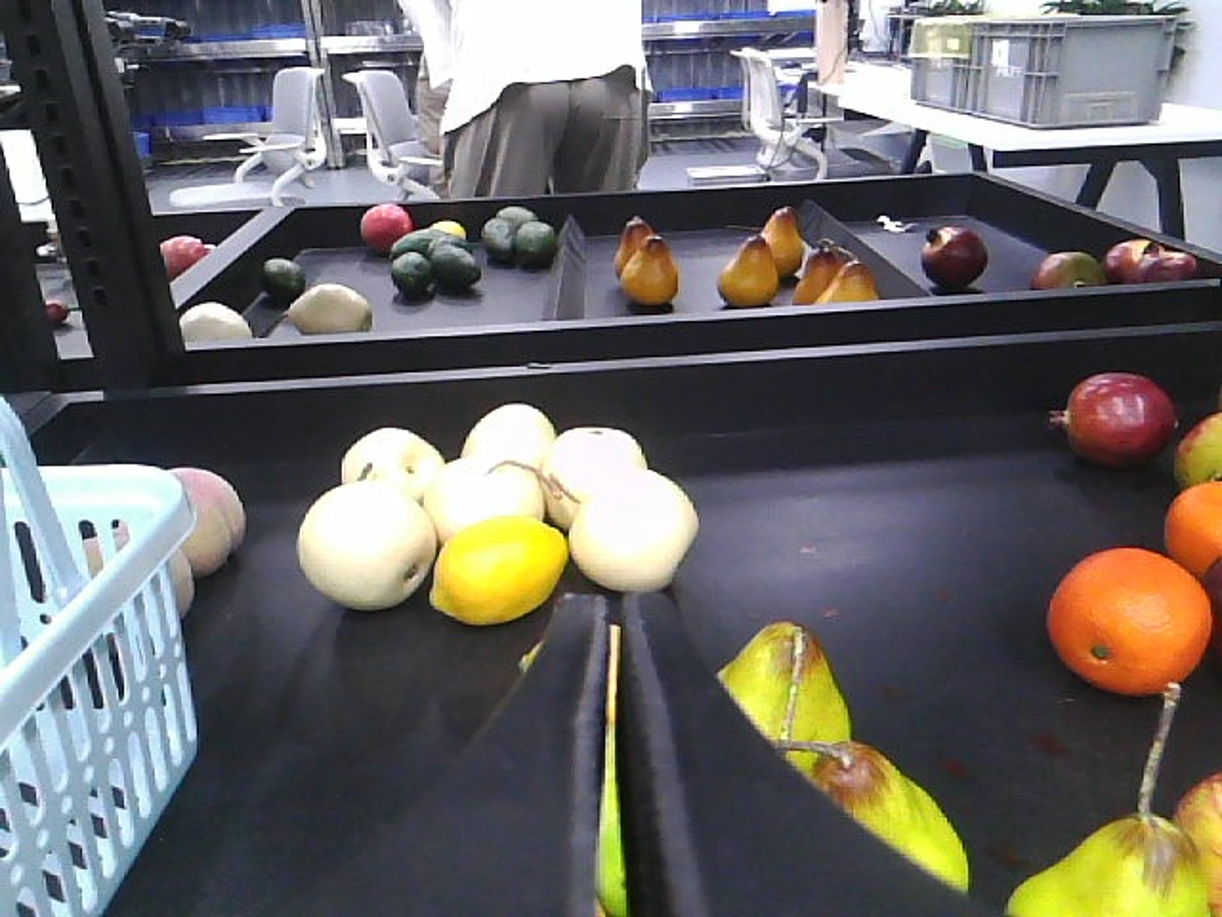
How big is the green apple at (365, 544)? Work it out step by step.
Real size ≈ 8.5 cm
Endpoints: (319, 498), (412, 591)
Apparent size = √((412 − 319)² + (591 − 498)²) = 132 px
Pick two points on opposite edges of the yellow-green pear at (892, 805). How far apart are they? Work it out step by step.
Real size ≈ 7.5 cm
Endpoints: (827, 753), (968, 866)
Apparent size = √((968 − 827)² + (866 − 753)²) = 181 px
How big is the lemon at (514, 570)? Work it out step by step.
Real size ≈ 8.1 cm
Endpoints: (434, 570), (562, 570)
Apparent size = 562 − 434 = 128 px
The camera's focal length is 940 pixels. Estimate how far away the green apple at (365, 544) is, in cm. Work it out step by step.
Distance from the camera = focal length × real size / apparent size = 940 × 8.5 / 132 = 60.5 cm
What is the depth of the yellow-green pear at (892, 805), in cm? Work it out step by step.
Distance from the camera = focal length × real size / apparent size = 940 × 7.5 / 181 = 39.0 cm
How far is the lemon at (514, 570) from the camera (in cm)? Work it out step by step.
Distance from the camera = focal length × real size / apparent size = 940 × 8.1 / 128 = 59.5 cm
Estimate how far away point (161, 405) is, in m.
0.818
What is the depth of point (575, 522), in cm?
62.3
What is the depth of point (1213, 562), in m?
0.540
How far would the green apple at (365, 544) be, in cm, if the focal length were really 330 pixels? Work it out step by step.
Distance from the camera = focal length × real size / apparent size = 330 × 8.5 / 132 = 21.2 cm
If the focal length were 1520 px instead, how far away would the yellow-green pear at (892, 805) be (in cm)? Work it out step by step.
Distance from the camera = focal length × real size / apparent size = 1520 × 7.5 / 181 = 63.0 cm
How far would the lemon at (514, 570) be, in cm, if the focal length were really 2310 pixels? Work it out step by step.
Distance from the camera = focal length × real size / apparent size = 2310 × 8.1 / 128 = 146.2 cm
